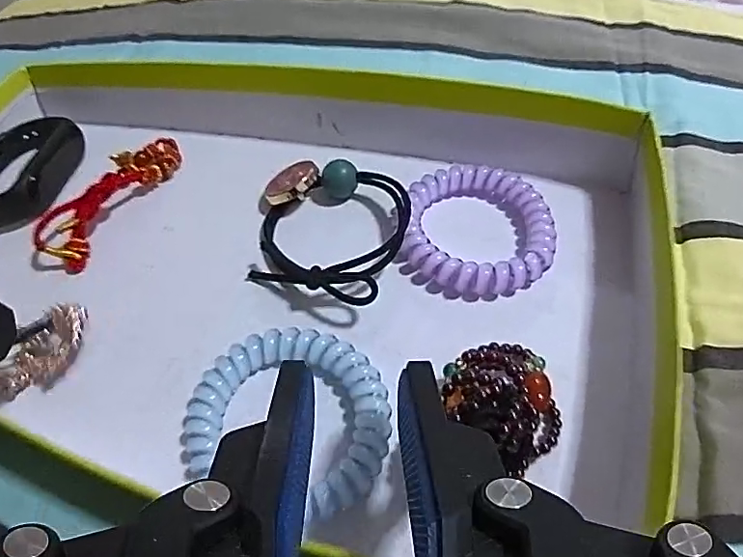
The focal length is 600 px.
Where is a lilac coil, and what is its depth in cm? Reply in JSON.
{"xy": [459, 278], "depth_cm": 16.8}
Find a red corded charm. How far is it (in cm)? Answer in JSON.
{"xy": [63, 226], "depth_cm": 19.4}
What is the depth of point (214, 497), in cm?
7.8
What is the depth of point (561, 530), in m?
0.069
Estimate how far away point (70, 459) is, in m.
0.113
